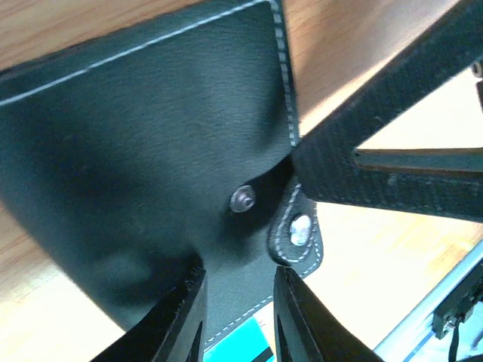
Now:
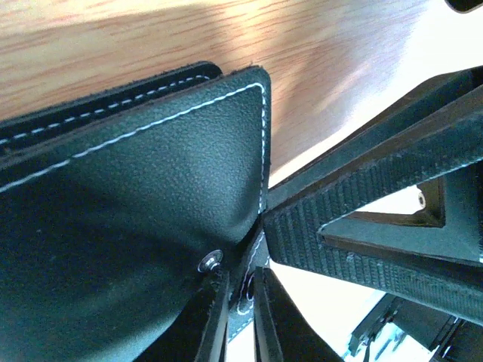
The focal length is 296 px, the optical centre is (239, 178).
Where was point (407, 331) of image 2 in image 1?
out of view
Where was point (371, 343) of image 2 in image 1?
[460, 324]
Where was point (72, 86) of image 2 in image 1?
[66, 45]
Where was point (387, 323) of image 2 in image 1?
[479, 302]
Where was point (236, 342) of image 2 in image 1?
hidden
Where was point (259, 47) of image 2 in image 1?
out of view
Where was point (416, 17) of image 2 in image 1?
out of view
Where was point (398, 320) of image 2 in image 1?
out of view
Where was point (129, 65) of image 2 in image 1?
[115, 19]
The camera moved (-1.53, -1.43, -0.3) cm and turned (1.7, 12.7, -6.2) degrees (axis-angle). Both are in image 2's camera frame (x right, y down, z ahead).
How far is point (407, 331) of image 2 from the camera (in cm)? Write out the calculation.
Match in image 1: out of view, so can't triangulate
Depth by eye ≈ 38.6 cm
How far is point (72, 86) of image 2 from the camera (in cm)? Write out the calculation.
Match in image 1: (66, 45)
Lens distortion: small
Corrected for the turn = (66, 45) rotated by (-1.7, -12.7, 6.2) degrees = (-14, 9)
Shift in x = -14 − 72 = -86 px
Pixels from centre = -14 − 239 = -253 px
Depth = (focal length × move right − pixels from centre × move ahead) ÷ shift = (296 × (-1.53) − (-253) × (-0.3)) ÷ (-86) = (-452.88 − 75.9) ÷ (-86) = -528.78 ÷ (-86) = 6.1 cm
